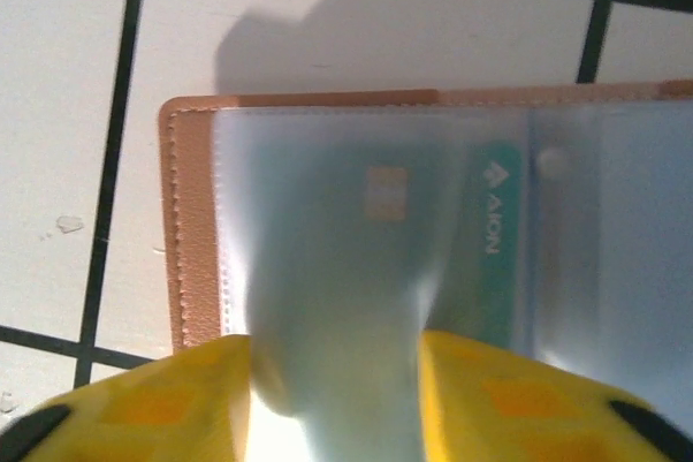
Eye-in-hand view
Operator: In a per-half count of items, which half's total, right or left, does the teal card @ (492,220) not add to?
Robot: Left.
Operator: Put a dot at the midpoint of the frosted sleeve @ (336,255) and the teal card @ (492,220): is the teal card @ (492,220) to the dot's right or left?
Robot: Right.
